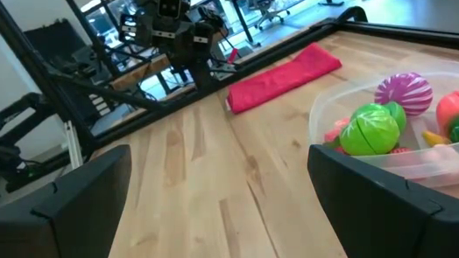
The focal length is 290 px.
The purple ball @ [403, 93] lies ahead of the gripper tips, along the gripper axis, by 20.8cm.
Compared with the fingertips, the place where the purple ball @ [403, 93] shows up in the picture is higher.
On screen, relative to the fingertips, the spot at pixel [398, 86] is higher.
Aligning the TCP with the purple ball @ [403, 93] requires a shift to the right.
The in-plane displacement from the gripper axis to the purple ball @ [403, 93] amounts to 21.5cm to the right and 3.8cm down.
